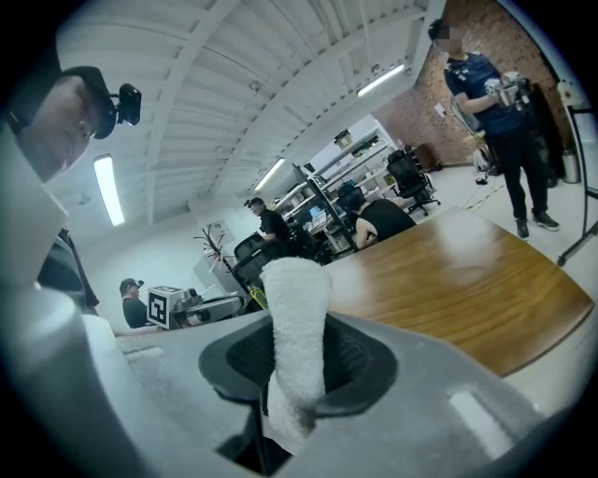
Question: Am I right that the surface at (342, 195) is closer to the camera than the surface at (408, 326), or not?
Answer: no

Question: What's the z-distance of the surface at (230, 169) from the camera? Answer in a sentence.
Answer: Its depth is about 2.4 m.

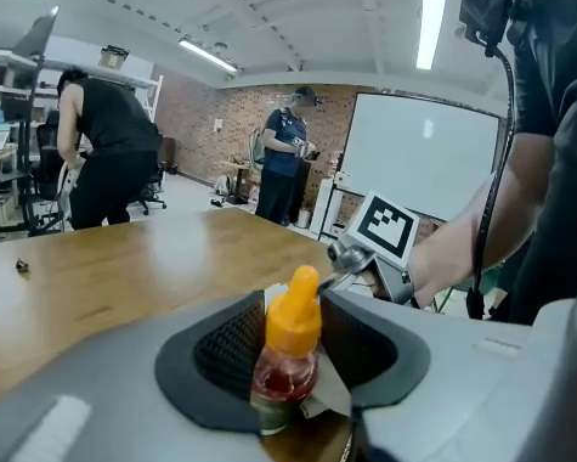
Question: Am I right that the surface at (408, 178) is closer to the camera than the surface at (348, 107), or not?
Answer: yes

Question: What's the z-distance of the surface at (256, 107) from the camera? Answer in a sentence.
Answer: Its depth is about 3.1 m.

